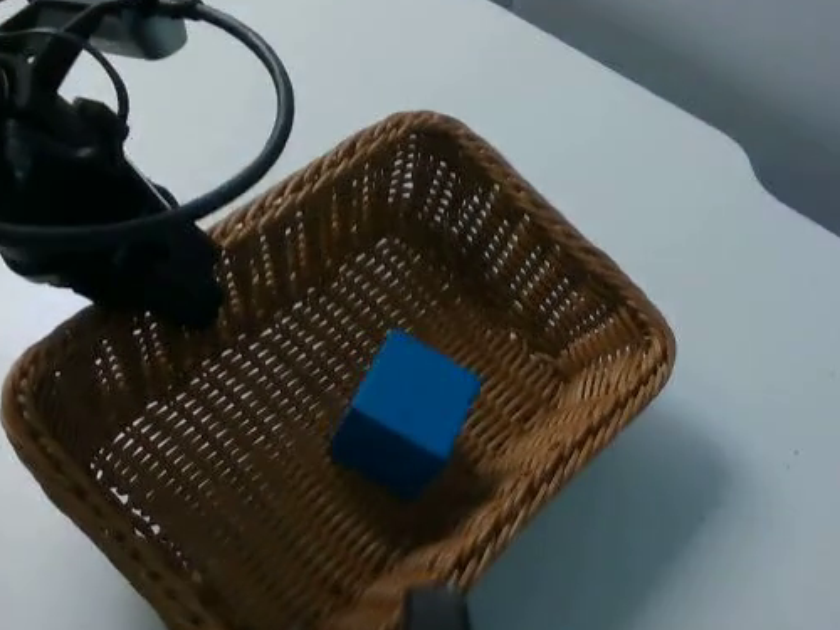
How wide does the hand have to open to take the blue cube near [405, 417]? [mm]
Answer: 50 millimetres
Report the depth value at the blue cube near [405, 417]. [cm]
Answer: 47.3 centimetres
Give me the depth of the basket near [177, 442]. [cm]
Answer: 53.6 centimetres
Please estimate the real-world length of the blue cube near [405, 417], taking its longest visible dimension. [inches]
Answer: 2.9 inches
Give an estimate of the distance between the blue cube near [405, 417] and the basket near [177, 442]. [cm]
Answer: 13.2 centimetres
